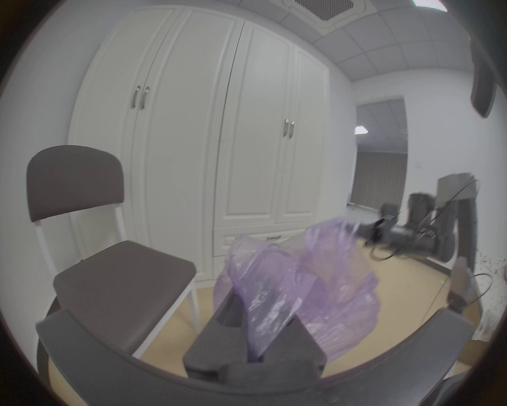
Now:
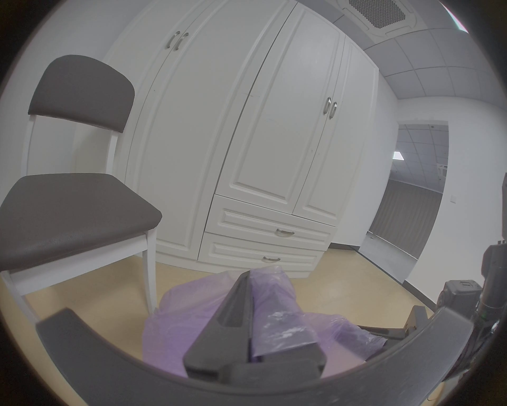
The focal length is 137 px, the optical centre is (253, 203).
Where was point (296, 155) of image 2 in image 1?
[268, 178]
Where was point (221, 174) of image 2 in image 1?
[214, 211]
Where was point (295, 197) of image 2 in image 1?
[275, 209]
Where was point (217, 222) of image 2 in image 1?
[221, 247]
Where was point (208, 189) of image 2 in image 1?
[207, 225]
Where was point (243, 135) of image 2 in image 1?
[224, 176]
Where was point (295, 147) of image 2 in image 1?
[266, 172]
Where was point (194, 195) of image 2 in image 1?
[198, 233]
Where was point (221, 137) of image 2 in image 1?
[207, 183]
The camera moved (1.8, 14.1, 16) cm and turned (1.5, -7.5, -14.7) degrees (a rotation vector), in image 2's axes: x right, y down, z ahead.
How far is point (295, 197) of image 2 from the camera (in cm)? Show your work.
Same point in image 1: (275, 209)
Lens distortion: small
Corrected for the turn = (275, 209) rotated by (-1.5, 7.5, 14.7) degrees = (291, 221)
Shift in y = 221 - 197 = 24 px
Pixels from centre = 221 - 203 = 18 px
Depth = (focal length * move down - pixels from centre * move ahead) / shift = (137 * 14.1 - 18 * 16) / 24 = (1931.7 - 288) / 24 = 1643.7 / 24 = 68.5 cm
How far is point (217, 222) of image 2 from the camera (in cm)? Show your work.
Same point in image 1: (221, 247)
Lens distortion: small
Corrected for the turn = (221, 247) rotated by (-1.5, 7.5, 14.7) degrees = (229, 243)
Shift in y = 243 - 222 = 21 px
Pixels from centre = 243 - 203 = 40 px
Depth = (focal length * move down - pixels from centre * move ahead) / shift = (137 * 14.1 - 40 * 16) / 21 = (1931.7 - 640) / 21 = 1291.7 / 21 = 61.5 cm
